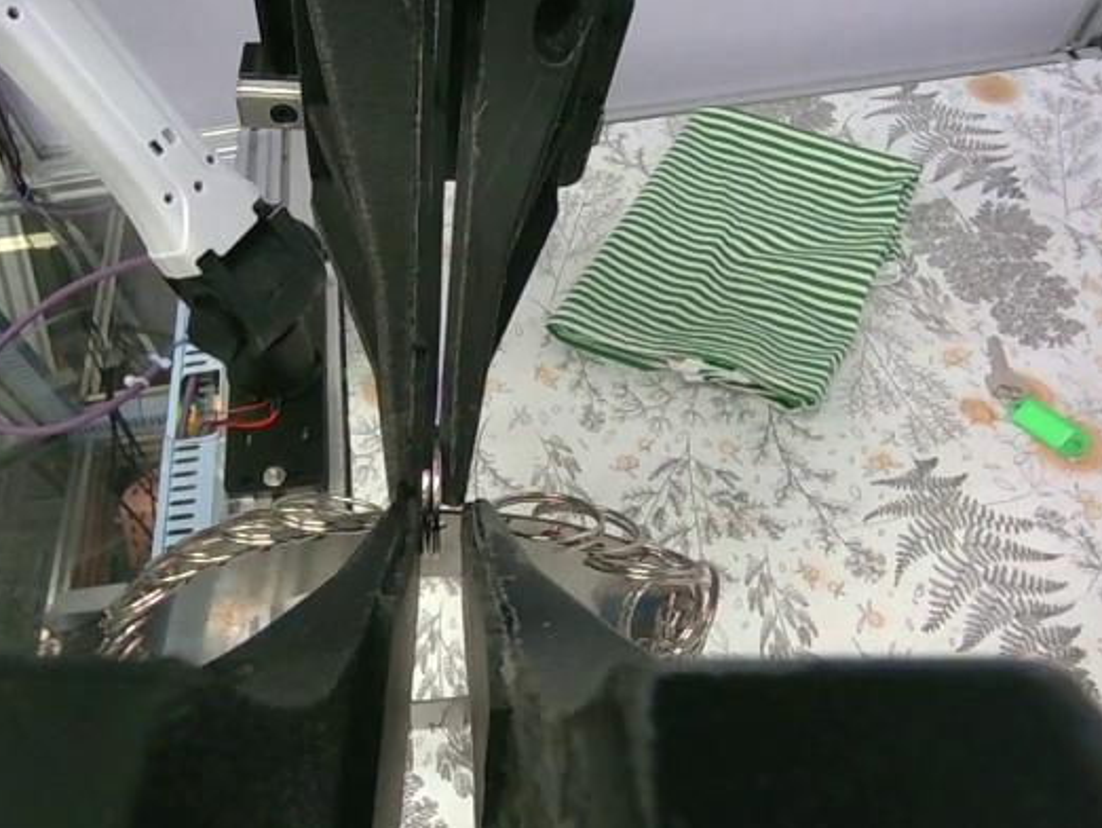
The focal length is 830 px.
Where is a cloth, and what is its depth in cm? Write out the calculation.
Position in the image: (744, 254)
Opposite edges: (620, 217), (869, 293)
Span in pixels = sqrt((869 - 620)**2 + (293 - 217)**2) = 260 px
Actual span ~ 19.0 cm
Distance from the camera = focal length * actual span / span in pixels = 830 * 19.0 / 260 = 60.7 cm
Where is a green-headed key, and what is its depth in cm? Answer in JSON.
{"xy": [1033, 421], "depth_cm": 53.3}
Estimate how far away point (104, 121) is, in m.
0.421
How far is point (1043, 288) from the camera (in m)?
0.594
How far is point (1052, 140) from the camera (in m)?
0.673
